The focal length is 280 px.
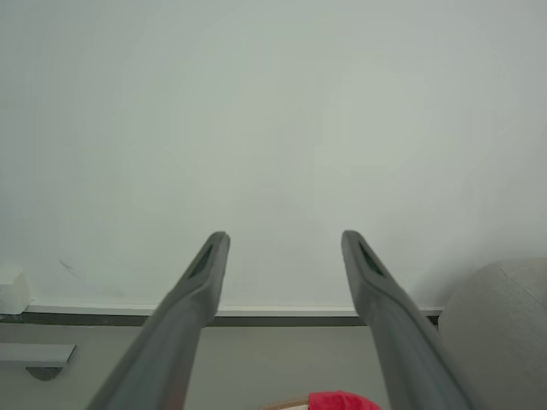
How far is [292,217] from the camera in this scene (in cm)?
62.1

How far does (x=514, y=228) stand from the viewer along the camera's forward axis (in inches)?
27.50

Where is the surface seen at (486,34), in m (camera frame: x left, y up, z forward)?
(-0.394, 0.317, 0.498)

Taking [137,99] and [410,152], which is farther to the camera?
[410,152]

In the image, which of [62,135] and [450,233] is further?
[450,233]

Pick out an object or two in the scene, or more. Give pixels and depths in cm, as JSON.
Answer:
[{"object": "grey seat", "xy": [506, 336], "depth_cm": 48.7}]

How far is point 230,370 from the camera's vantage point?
62.6 centimetres

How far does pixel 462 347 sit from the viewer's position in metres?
0.582

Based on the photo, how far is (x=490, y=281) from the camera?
55.7 centimetres

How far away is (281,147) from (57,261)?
55.6cm

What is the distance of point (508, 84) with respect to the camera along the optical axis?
0.540m

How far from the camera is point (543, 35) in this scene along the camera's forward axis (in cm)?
50.5

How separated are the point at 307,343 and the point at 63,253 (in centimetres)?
62.5

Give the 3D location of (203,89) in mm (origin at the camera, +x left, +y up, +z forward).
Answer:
(122, 202, 495)

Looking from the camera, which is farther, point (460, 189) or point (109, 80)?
point (460, 189)

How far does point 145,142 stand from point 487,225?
0.822 meters

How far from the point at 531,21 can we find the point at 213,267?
744 millimetres

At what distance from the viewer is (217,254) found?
9.0 centimetres
